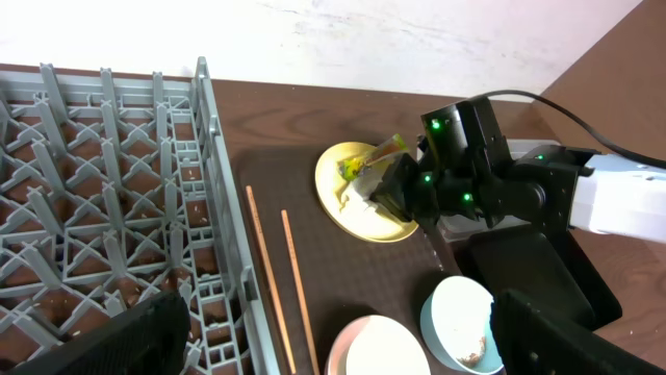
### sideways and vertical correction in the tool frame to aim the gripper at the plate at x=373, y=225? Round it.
Move the gripper 2 inches to the right and 8 inches down.

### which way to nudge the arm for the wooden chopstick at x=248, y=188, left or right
Left, as far as I can tell.

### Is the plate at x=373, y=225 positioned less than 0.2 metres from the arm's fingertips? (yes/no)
No

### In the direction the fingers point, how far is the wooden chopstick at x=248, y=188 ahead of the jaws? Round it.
Roughly 14 inches.

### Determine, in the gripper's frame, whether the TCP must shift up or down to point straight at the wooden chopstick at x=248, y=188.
It's down in the gripper's frame.

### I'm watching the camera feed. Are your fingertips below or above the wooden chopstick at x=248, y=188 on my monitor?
The fingertips appear below the wooden chopstick at x=248, y=188 in the frame.

